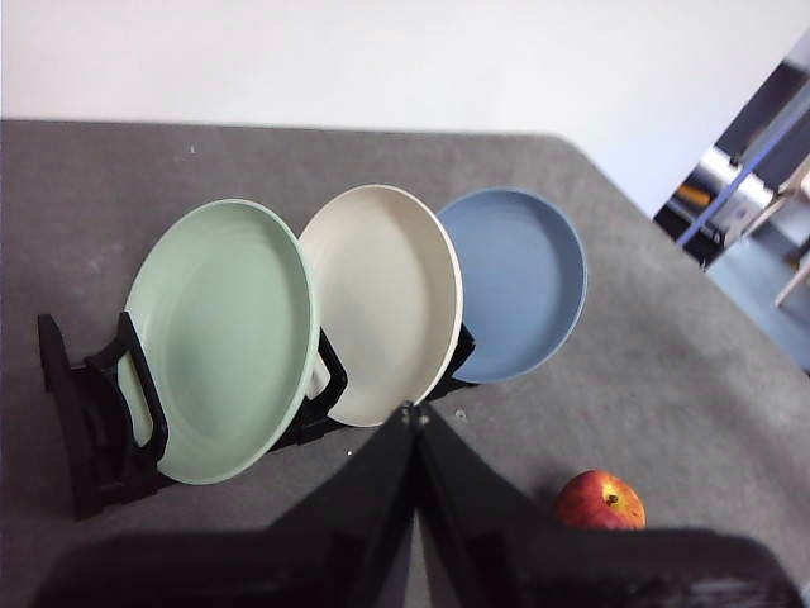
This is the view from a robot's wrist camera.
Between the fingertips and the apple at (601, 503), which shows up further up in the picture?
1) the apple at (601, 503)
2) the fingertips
2
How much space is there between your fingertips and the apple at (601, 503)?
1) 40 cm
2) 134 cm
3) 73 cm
1
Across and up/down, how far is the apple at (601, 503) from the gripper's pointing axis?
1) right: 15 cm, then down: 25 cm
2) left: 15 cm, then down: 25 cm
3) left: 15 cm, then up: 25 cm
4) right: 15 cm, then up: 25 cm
1
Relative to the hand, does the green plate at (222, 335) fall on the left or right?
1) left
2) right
1
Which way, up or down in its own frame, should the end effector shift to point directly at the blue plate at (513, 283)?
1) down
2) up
1
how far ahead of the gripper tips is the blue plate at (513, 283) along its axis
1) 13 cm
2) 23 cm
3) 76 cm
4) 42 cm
4
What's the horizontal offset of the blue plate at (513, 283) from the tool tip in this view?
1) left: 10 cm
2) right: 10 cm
2
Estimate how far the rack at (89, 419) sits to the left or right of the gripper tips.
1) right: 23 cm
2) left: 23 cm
2
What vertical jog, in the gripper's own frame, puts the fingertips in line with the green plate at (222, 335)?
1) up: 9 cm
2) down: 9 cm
2
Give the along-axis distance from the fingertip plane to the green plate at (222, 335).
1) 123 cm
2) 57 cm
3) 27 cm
3
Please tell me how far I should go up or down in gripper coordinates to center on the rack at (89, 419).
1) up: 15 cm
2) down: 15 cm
2
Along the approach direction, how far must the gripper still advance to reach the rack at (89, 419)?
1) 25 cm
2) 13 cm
1
